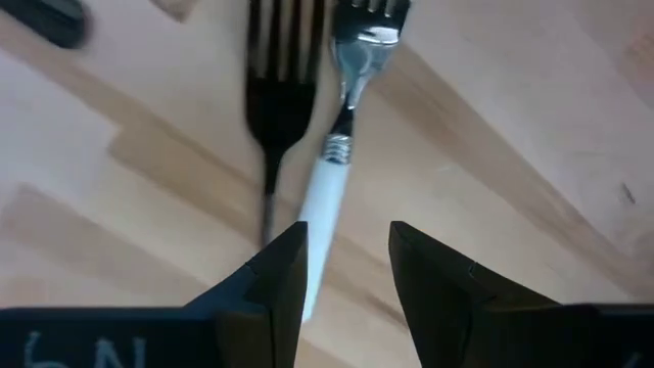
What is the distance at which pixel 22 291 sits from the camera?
0.15 m

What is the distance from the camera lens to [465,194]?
138 mm

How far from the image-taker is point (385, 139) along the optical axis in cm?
12.8

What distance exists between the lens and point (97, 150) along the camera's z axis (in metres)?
0.13

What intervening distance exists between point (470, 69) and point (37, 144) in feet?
0.53

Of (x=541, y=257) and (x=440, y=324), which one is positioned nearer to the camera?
(x=440, y=324)

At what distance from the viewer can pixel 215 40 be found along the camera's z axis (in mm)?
113

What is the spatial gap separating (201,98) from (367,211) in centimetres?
7.7

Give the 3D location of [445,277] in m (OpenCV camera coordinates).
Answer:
(0.026, 0.020, 0.072)

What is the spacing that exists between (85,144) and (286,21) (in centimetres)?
8.8

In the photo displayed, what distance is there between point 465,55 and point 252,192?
0.09 meters

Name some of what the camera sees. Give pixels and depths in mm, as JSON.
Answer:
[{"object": "black fork", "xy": [273, 97], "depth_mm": 121}]

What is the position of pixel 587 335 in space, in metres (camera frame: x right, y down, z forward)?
(0.032, 0.018, 0.040)

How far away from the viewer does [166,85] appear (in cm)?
11.8

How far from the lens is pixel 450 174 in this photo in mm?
135

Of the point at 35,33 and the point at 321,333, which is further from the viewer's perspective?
the point at 321,333

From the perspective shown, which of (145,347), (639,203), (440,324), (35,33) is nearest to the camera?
(145,347)

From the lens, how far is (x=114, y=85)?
0.12 meters
